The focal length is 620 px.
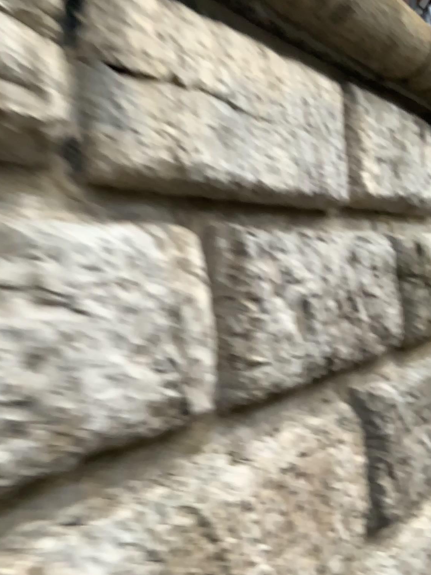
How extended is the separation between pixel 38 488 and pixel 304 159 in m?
0.91

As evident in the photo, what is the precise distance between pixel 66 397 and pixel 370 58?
4.61ft

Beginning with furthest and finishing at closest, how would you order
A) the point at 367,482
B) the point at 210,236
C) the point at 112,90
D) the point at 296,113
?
the point at 367,482 → the point at 296,113 → the point at 210,236 → the point at 112,90

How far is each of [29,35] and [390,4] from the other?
44.6 inches

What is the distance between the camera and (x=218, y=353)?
1151 mm

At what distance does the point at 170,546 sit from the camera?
3.12 ft

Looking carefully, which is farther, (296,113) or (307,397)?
(307,397)

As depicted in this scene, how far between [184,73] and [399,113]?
1207 millimetres

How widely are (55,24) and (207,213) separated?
51 cm

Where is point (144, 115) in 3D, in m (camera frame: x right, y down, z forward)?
(-0.12, -0.28, 0.99)

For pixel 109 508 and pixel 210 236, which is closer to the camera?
pixel 109 508

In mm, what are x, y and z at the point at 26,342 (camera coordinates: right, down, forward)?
(-236, 69, 775)

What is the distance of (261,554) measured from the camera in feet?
3.72

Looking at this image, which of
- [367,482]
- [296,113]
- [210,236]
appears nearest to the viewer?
[210,236]

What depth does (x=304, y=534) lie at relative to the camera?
4.17 ft

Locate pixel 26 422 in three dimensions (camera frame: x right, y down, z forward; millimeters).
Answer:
(-231, 165, 762)

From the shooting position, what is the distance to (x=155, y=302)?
0.98 metres

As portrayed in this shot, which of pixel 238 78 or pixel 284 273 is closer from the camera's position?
pixel 238 78

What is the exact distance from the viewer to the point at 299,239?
1.42m

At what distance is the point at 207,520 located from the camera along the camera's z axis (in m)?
1.04

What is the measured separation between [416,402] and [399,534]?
0.42 meters

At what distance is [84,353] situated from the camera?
85cm

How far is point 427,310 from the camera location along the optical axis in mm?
2114
